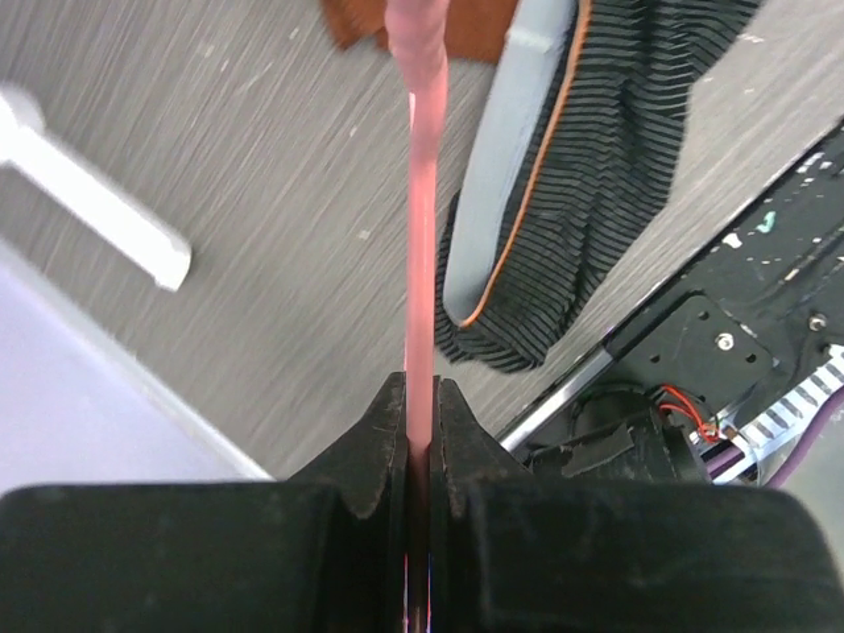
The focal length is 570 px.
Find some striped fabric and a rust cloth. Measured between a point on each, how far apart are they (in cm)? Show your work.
Striped fabric: pixel (648, 42), depth ≈ 29.9 cm
Rust cloth: pixel (468, 36), depth ≈ 33.5 cm
Offset in the image plane ≈ 9.4 cm
Depth offset = 33.5 - 29.9 = 3.6 cm
Distance = sqrt(offset in the image plane^2 + depth offset^2) = sqrt(9.4^2 + 3.6^2) = 10.1 cm
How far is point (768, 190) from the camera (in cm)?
33.4
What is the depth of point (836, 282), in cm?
33.5
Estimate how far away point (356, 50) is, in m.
0.36
